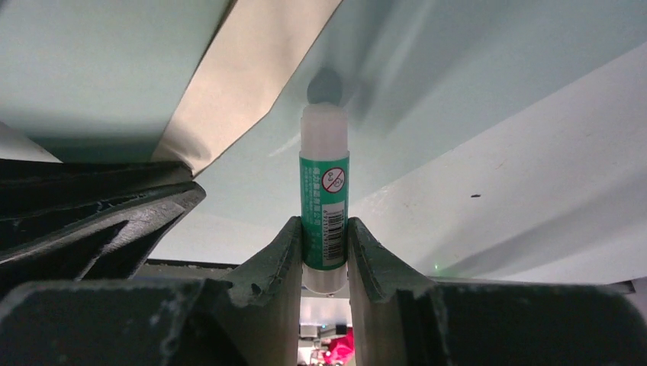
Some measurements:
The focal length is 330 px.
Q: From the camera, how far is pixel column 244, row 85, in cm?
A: 11.6 cm
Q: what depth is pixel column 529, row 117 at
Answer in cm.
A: 13.3 cm
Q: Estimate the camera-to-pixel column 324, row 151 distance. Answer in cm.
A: 11.5 cm
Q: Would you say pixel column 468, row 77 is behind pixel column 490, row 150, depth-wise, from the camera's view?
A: no
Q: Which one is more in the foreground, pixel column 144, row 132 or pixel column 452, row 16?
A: pixel column 452, row 16
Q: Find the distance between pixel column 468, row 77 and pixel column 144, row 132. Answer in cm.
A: 13.1 cm
